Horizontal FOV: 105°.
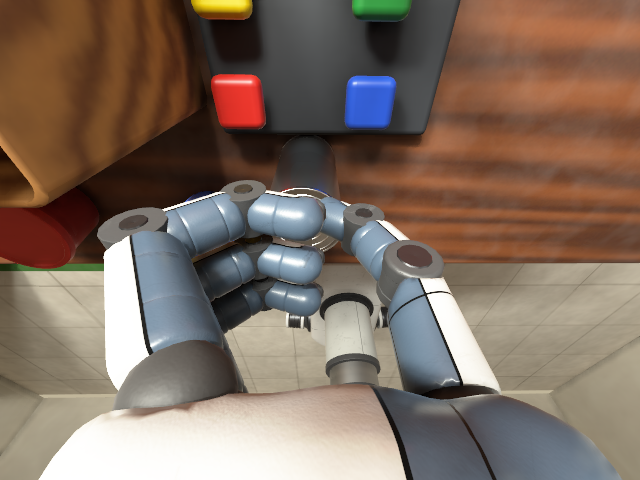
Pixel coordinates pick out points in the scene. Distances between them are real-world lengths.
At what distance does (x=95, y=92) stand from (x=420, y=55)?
0.800 ft

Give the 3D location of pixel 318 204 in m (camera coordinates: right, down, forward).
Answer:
(-0.001, -0.013, 0.087)

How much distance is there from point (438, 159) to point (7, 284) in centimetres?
260.2

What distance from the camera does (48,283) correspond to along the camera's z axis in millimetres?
1623

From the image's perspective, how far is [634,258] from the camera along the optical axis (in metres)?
0.41

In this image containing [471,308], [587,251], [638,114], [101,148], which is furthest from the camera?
[471,308]

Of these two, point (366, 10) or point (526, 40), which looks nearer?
point (366, 10)

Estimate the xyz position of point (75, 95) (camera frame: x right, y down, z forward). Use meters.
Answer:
(-0.112, -0.066, 0.113)

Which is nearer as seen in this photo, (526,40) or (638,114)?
(526,40)

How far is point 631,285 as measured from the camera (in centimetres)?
170.3

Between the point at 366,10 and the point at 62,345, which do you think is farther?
the point at 62,345

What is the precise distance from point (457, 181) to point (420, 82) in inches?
5.43

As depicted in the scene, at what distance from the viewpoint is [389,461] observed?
26 millimetres

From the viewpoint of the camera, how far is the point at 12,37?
9.0 centimetres

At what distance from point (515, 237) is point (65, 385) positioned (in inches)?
162.93

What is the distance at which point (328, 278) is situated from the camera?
0.79m

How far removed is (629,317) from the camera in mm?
1954

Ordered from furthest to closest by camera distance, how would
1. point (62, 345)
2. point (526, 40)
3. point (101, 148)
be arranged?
point (62, 345) → point (526, 40) → point (101, 148)

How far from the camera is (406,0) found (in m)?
0.18

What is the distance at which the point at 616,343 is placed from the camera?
2.22 meters

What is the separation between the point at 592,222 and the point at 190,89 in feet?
1.79

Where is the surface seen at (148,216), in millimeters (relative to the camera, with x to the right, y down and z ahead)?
(-51, -7, 73)

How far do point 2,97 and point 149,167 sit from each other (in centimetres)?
23.8
